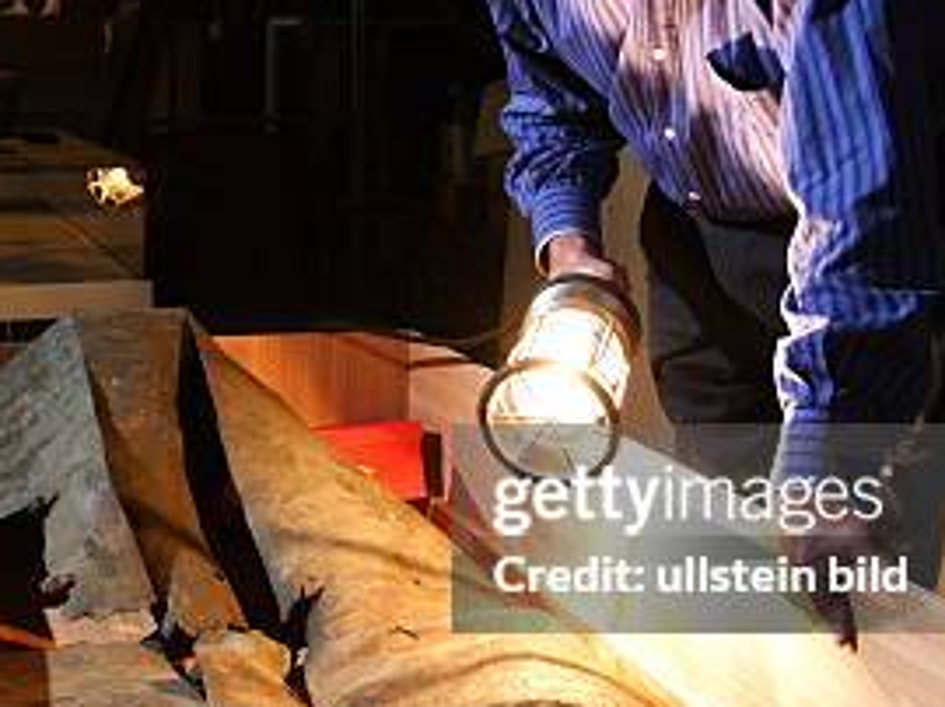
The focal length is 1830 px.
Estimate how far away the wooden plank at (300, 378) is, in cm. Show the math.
Endpoints: (220, 347), (406, 348)
Physical span ≈ 37.5 cm
Span in pixels = sqrt((406 - 220)^2 + (348 - 347)^2) = 186 px
Depth = focal length * physical span / span in pixels = 1830 * 37.5 / 186 = 369.0 cm
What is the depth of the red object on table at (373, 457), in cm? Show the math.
Endpoints: (319, 432), (425, 432)
Physical span ≈ 19.7 cm
Span in pixels = 425 - 319 = 106 px
Depth = focal length * physical span / span in pixels = 1830 * 19.7 / 106 = 340.1 cm
